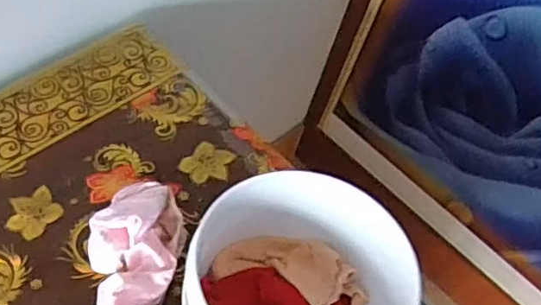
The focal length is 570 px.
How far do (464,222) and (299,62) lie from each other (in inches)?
19.68

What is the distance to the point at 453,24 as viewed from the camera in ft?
3.64

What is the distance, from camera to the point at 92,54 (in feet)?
2.30

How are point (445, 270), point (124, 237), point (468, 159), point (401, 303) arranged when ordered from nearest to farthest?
1. point (401, 303)
2. point (124, 237)
3. point (468, 159)
4. point (445, 270)

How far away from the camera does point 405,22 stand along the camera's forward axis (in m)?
1.23

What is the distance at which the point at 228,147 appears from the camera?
0.65m

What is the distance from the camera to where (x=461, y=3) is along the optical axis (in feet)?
3.75

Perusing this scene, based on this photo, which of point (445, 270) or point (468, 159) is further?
point (445, 270)

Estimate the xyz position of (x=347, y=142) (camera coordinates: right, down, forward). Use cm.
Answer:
(17.8, -2.0, 145.8)

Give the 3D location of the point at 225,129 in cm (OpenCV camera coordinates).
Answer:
(-5.4, -2.6, 66.6)

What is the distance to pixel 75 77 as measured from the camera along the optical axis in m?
0.67

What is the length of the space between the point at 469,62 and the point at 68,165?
795 mm

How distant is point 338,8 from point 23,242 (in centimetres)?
87.0

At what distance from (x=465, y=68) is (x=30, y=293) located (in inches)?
35.45

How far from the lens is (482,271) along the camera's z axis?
53.42 inches

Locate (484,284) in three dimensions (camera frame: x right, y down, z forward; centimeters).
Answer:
(47.4, 30.3, 136.5)

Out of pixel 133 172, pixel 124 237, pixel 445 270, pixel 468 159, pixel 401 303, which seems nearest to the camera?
pixel 401 303

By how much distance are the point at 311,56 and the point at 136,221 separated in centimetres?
87.9

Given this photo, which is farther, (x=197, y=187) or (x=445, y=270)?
(x=445, y=270)

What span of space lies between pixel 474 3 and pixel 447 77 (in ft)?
0.44

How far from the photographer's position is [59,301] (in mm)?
512

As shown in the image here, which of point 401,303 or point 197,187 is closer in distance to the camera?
point 401,303

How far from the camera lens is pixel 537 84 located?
1.06m
